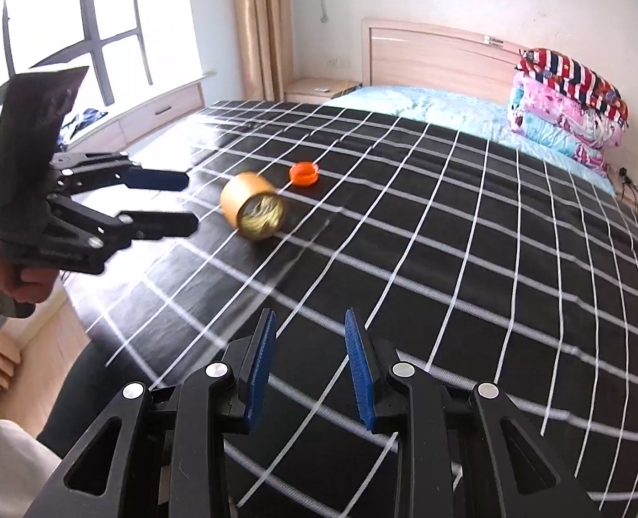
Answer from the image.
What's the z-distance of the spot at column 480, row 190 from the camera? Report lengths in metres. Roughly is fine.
0.26m
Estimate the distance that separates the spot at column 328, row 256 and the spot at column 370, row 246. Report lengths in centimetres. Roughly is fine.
4cm
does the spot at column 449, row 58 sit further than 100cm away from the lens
yep
